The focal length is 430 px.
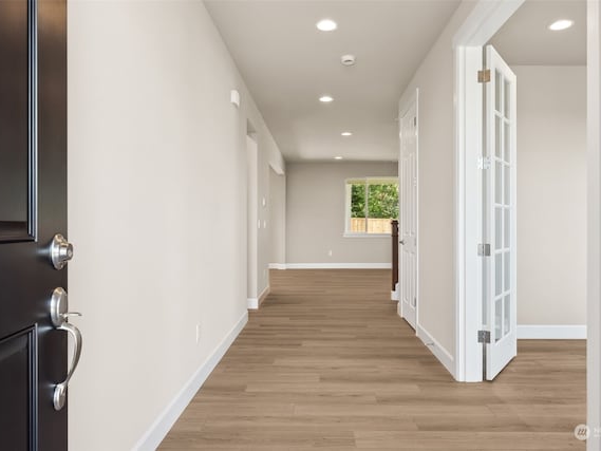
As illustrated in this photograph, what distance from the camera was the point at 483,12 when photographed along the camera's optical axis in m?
2.32

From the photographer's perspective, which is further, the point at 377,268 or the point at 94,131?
the point at 377,268

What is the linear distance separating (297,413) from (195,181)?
57.5 inches

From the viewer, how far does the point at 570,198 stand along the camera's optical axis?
12.4ft

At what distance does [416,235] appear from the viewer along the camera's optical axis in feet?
13.1

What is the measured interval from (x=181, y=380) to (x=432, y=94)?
277 cm

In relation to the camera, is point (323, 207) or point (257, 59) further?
point (323, 207)

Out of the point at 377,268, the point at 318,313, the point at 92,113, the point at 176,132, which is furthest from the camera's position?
the point at 377,268

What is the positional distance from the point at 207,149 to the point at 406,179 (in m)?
2.40

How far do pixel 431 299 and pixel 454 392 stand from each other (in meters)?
1.00

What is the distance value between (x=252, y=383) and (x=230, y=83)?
93.9 inches

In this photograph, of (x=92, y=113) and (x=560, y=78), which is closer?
(x=92, y=113)

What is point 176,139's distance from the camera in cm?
228

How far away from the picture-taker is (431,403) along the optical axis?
242cm

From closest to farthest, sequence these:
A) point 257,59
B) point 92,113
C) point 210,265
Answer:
point 92,113 < point 210,265 < point 257,59

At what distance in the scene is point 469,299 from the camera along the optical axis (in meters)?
2.75

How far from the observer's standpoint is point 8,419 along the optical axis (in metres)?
0.78

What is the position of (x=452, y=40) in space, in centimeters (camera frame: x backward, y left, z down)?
(-284, -101, -123)

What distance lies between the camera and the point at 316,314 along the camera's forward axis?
198 inches

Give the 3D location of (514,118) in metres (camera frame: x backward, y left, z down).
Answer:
(-3.15, -1.60, -0.79)

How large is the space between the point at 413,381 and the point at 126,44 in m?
2.47

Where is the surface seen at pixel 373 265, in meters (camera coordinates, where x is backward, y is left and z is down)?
(-10.20, -1.74, 0.96)

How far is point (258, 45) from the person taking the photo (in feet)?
11.3
